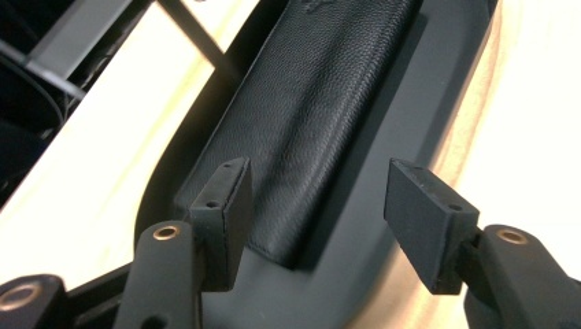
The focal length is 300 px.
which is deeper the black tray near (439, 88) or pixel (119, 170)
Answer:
pixel (119, 170)
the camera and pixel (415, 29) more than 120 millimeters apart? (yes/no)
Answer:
Yes.
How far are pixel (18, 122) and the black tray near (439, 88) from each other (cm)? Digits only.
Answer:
180.3
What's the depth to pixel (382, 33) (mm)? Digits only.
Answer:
182
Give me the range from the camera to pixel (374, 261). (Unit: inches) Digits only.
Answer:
5.9
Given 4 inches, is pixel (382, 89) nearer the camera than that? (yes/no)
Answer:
No.
